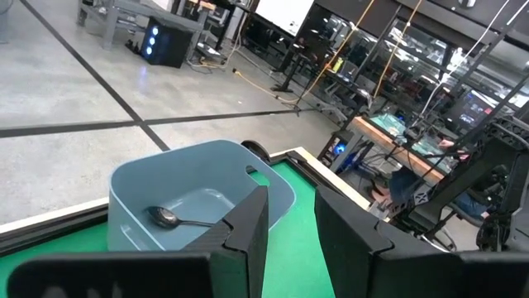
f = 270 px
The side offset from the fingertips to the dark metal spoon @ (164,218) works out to 174 mm to the left.
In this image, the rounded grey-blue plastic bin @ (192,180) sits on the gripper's left.
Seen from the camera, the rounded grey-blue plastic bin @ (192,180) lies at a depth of 495 mm.
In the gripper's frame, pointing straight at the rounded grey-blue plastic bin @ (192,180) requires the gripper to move down.
